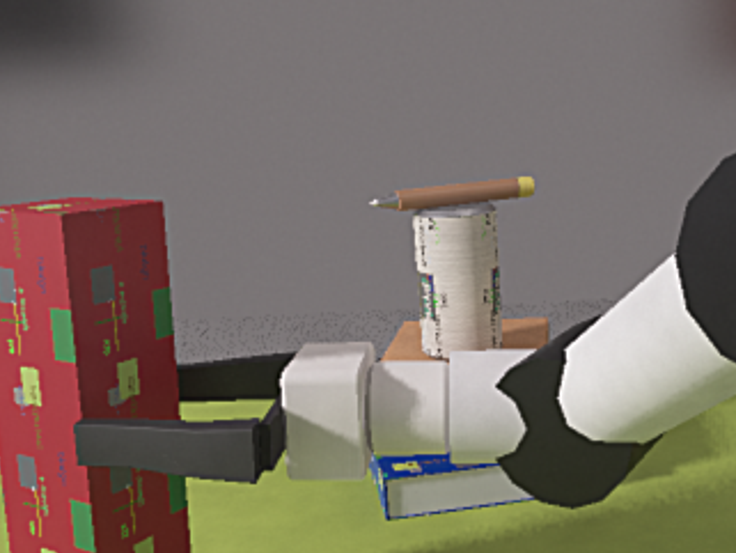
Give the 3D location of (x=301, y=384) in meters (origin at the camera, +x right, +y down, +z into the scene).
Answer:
(-0.032, 0.053, 0.476)

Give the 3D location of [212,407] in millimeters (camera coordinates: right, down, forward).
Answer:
(-153, 129, 967)

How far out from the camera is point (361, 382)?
0.475m

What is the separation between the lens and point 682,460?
29.52 inches

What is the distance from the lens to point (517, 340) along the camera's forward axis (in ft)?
2.695

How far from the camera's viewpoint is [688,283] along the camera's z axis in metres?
0.293

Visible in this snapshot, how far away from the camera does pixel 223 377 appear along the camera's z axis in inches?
22.30

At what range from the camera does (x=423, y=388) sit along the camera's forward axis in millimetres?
484

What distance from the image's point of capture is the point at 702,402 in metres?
0.378

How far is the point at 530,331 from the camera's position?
33.29 inches

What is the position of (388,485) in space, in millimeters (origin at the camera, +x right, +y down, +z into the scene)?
(15, 148, 690)

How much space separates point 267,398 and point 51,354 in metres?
0.133

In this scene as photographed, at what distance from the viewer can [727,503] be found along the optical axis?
672 millimetres
